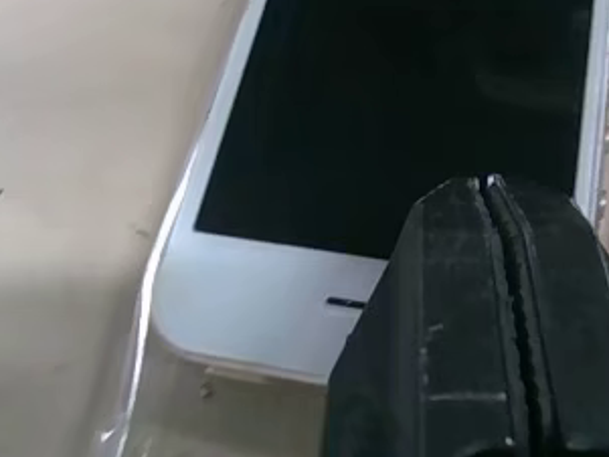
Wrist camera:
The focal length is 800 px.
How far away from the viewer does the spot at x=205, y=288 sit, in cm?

About 10.7 cm

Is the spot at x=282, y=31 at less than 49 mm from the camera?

No

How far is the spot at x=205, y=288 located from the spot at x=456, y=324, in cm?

About 4.9 cm

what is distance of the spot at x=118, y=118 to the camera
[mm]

About 122 mm

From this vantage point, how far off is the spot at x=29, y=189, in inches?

About 4.7 in

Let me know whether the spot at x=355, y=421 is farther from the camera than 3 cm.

Yes

